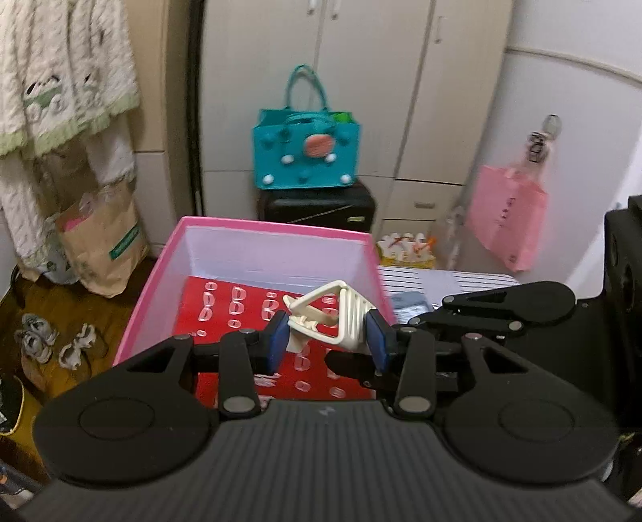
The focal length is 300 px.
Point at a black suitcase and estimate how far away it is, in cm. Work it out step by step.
Pixel: (321, 206)
Edge pixels: (258, 194), (376, 207)
Span in pixels = √((376 - 258)² + (207 - 194)²) = 119 px
Physical span ≈ 36.1 cm
Distance = focal length × physical span / span in pixels = 300 × 36.1 / 119 = 91.0 cm
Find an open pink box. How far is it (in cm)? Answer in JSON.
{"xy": [257, 249], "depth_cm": 32.7}
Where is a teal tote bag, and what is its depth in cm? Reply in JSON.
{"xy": [306, 150], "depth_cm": 76.7}
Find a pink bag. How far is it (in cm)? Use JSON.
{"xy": [507, 221], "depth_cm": 83.6}
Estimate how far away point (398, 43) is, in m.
0.778
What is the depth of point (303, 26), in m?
0.710
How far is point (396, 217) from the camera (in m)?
1.227
